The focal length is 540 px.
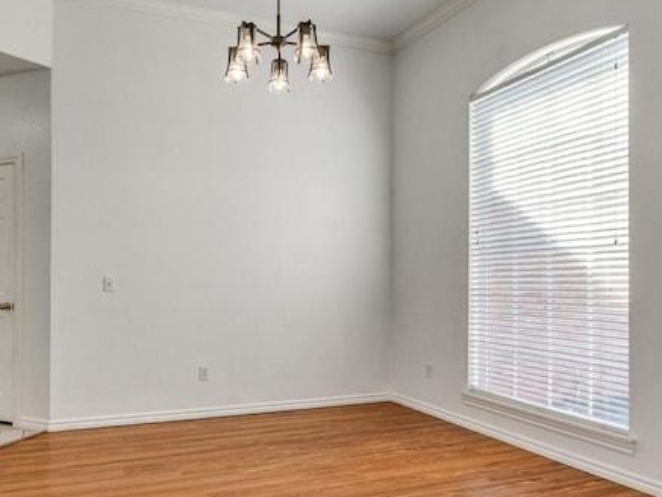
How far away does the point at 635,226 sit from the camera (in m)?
3.32

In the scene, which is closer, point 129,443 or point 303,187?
point 129,443

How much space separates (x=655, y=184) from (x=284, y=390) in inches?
128

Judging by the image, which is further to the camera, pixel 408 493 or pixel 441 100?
pixel 441 100

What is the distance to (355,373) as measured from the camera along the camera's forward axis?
5287 millimetres

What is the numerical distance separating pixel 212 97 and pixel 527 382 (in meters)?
3.41

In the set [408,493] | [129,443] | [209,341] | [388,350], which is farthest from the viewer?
[388,350]

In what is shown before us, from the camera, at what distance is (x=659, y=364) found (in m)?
3.16

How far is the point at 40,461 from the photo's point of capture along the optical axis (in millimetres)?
3327

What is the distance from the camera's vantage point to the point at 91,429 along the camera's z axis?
4082 mm

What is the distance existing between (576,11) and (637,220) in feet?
4.68

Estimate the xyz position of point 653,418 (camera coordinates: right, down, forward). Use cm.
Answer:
(178, 95, 317)

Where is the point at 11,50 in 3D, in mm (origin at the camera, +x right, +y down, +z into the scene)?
(-2356, -1456, 3865)

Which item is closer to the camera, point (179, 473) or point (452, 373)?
point (179, 473)

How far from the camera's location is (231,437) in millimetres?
4035

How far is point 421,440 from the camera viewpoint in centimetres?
409

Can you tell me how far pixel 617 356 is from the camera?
3.40 metres

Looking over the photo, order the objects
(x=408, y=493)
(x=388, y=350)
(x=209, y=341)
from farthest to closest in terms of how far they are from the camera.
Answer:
(x=388, y=350)
(x=209, y=341)
(x=408, y=493)

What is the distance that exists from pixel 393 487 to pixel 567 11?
3.21m

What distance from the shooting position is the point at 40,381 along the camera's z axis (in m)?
4.05

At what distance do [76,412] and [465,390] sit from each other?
124 inches

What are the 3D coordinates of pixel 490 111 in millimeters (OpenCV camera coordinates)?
(1228, -1067, 4476)

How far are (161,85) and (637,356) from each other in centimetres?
396
